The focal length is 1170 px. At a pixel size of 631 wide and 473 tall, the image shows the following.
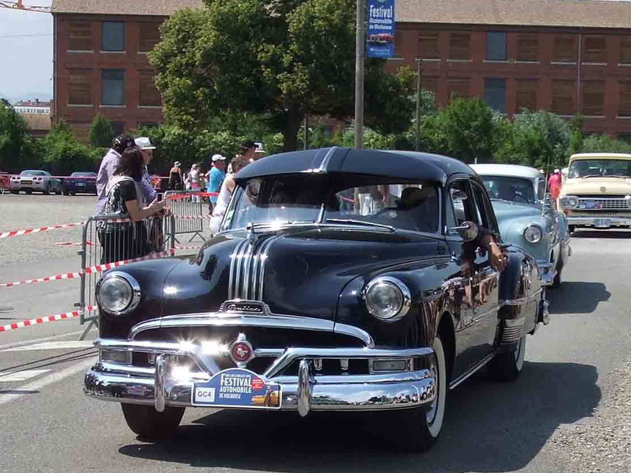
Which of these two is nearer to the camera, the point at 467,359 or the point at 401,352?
the point at 401,352

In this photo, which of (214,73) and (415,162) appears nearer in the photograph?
(415,162)

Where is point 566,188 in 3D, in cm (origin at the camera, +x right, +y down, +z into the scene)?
(609, -117, 2828)

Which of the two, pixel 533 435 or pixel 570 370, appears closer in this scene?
pixel 533 435

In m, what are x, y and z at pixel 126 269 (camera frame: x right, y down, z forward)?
(-1.12, 0.19, 6.94)

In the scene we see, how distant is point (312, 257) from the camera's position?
674 centimetres

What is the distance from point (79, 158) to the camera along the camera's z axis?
72394 mm

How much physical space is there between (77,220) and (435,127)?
34.0 m

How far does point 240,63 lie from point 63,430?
46418 millimetres

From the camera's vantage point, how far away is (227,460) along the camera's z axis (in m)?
6.61

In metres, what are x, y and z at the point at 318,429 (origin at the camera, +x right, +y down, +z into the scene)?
(0.02, 1.23, 7.49)

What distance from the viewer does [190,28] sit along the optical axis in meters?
54.5

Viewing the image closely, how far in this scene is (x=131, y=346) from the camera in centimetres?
660

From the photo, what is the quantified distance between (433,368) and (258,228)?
1.76 meters

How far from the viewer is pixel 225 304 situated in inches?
256

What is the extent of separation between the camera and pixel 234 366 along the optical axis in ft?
21.0

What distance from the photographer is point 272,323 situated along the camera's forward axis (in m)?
6.34

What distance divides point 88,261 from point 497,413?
6039 mm

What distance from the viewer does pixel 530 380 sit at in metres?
9.36

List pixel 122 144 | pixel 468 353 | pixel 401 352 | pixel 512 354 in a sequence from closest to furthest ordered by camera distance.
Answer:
pixel 401 352
pixel 468 353
pixel 512 354
pixel 122 144

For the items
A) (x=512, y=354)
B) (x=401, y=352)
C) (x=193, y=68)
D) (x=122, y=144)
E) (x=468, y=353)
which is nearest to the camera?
(x=401, y=352)

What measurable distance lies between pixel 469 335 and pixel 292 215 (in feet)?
4.65

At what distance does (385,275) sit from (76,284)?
10706 millimetres
